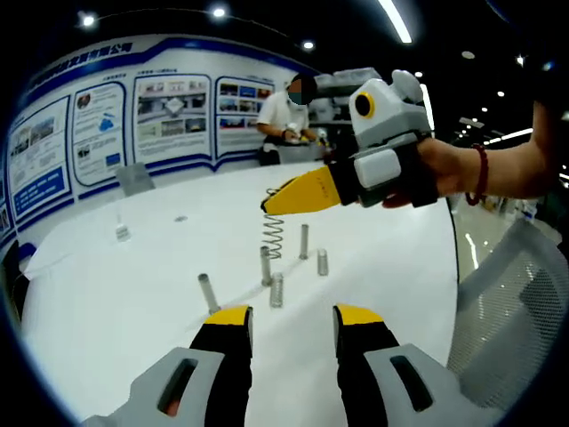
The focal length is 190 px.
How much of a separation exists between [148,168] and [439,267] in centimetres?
235.1

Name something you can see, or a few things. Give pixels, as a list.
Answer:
- held spring (274, 235)

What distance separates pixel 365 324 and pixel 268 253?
165 millimetres

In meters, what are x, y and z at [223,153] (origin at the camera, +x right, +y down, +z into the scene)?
(-0.846, -0.836, 2.244)

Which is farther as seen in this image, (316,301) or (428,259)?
(428,259)

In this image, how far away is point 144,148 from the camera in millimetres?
1479

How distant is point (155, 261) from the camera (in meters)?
0.278

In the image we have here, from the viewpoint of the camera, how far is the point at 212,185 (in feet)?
2.696

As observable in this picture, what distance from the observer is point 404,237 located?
362 millimetres

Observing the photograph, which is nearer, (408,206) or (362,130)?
(362,130)

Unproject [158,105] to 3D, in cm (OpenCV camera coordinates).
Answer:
(-141.1, -122.0, 140.3)

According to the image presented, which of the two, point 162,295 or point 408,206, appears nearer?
point 162,295

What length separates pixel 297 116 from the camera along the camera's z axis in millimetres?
1587

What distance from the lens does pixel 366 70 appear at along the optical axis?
1.709 meters

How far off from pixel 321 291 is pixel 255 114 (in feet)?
8.837

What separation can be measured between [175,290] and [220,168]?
7.566ft

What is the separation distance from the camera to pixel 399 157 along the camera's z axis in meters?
0.120

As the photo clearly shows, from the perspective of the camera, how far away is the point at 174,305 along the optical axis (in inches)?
7.71
